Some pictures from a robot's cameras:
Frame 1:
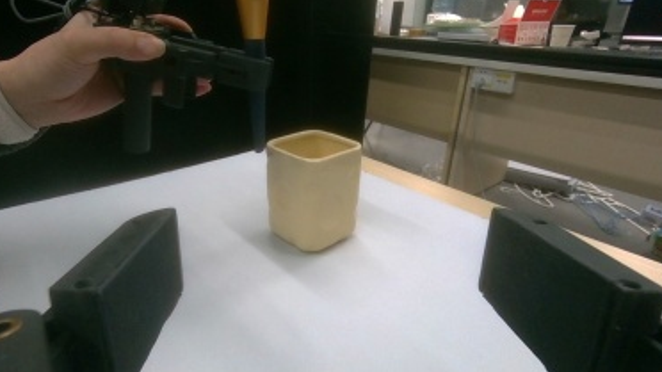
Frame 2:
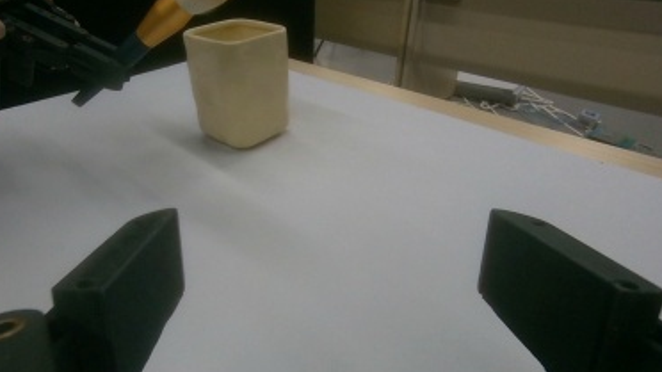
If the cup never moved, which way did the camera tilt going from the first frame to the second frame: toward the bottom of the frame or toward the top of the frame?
Toward the bottom of the frame
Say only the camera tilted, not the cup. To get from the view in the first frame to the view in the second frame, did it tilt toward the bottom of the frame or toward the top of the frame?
Toward the bottom of the frame
